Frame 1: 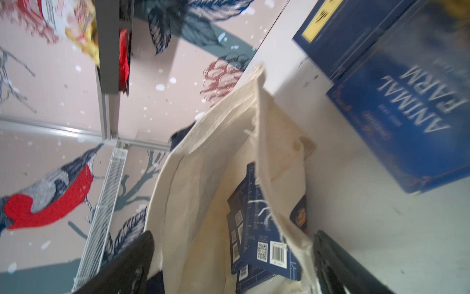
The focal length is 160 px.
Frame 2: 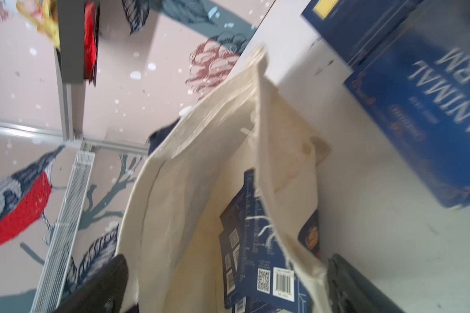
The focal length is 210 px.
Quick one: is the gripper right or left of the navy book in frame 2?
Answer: left
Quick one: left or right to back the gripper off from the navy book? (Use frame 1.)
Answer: left
